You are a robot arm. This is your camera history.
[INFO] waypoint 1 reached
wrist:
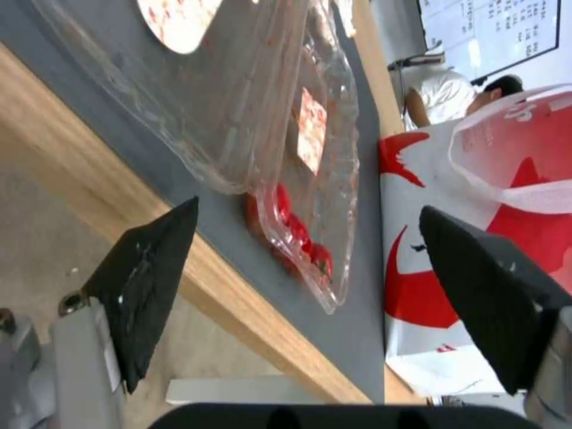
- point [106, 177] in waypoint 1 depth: 4.2 in.
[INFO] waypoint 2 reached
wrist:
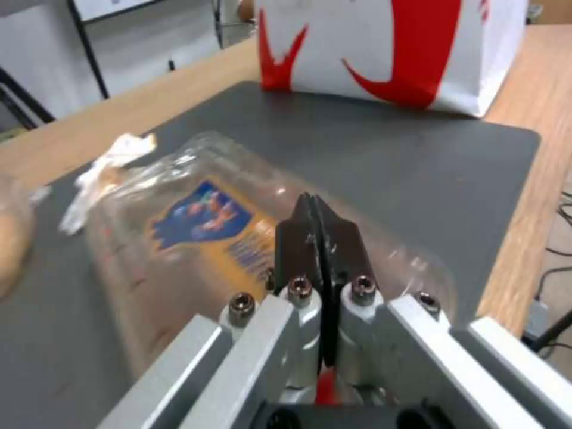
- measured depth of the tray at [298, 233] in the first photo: 6.4 in.
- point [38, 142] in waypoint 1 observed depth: 3.6 in.
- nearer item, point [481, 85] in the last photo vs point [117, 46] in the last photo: Point [481, 85] in the last photo.
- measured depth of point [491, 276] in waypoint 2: 6.1 in.
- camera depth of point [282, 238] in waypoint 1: 5.9 in.
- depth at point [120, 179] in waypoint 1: 4.4 in.
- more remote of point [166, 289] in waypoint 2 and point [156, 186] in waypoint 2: Point [156, 186] in waypoint 2.
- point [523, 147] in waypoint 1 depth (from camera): 12.3 in.
